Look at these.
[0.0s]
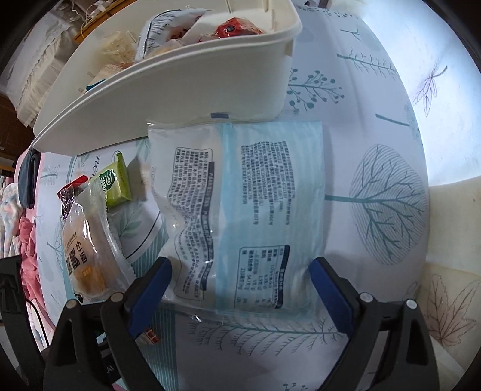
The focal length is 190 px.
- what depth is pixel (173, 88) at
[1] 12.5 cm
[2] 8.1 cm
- 2
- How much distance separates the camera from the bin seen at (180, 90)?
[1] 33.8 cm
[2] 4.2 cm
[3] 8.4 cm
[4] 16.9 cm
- 3
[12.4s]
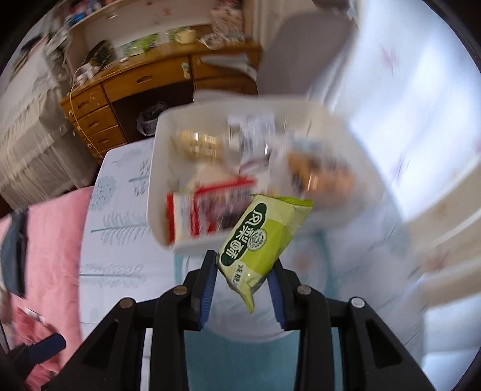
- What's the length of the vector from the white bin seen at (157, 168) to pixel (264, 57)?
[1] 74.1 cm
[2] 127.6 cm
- 1
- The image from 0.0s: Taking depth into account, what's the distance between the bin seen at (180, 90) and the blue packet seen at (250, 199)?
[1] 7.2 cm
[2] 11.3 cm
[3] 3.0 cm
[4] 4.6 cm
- 1
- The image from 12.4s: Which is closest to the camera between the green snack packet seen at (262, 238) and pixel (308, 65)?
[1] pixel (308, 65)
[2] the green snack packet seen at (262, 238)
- 2
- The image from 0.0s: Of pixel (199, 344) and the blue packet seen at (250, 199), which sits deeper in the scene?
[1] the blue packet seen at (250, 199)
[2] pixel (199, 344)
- 2
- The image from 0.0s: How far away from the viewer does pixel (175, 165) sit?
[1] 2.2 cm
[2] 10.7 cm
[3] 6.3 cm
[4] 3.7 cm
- 2
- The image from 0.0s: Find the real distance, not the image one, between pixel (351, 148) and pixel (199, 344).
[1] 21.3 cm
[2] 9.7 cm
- 1
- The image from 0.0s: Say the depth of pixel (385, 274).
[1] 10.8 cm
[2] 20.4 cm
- 1
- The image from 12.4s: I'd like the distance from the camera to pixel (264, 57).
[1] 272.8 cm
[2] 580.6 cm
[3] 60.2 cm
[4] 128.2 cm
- 3
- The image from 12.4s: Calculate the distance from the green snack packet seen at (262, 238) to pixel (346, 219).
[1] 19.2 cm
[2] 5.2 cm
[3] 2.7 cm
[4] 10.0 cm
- 1
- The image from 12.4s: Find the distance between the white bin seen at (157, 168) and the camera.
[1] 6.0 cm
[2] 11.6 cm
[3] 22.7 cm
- 3
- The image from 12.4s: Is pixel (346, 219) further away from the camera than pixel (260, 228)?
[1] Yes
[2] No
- 1
